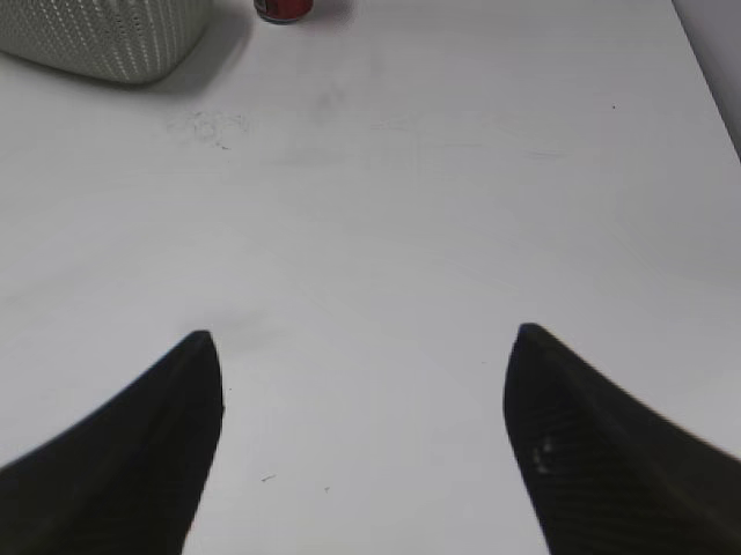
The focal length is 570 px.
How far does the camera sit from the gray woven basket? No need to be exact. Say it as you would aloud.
Forty-two centimetres

